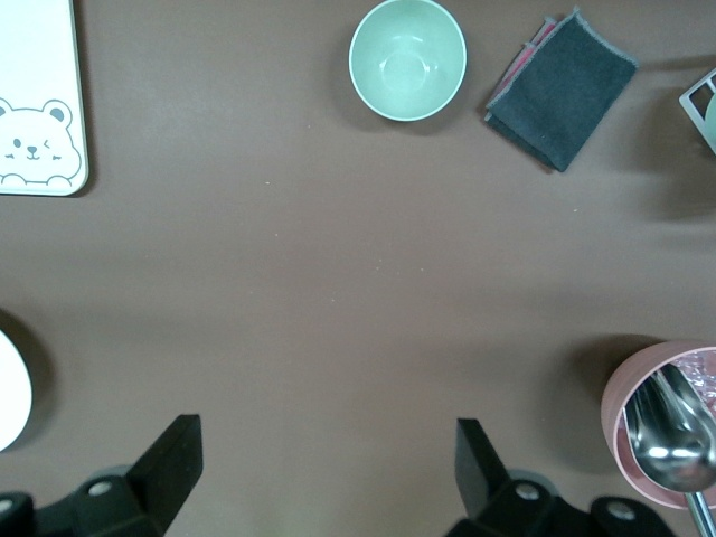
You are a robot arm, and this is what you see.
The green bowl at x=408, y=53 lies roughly 18 in from the fingertips.
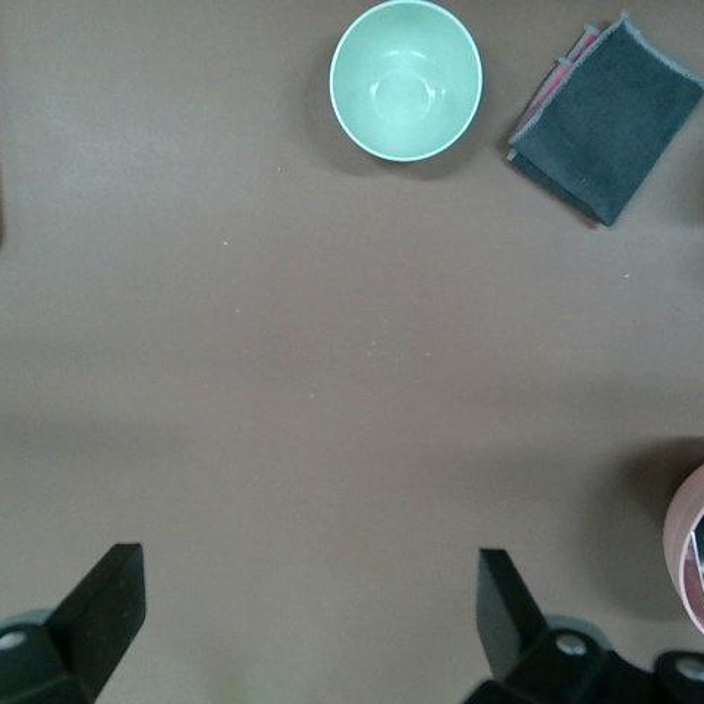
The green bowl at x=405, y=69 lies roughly 18 in from the fingertips.
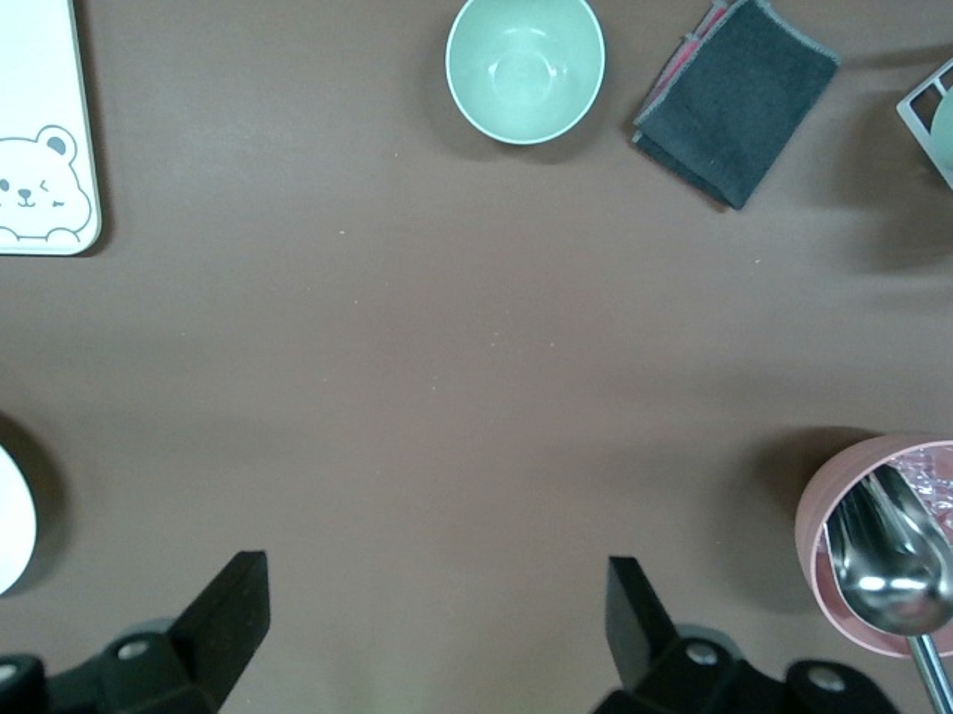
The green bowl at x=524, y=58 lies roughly 17 in from the fingertips.
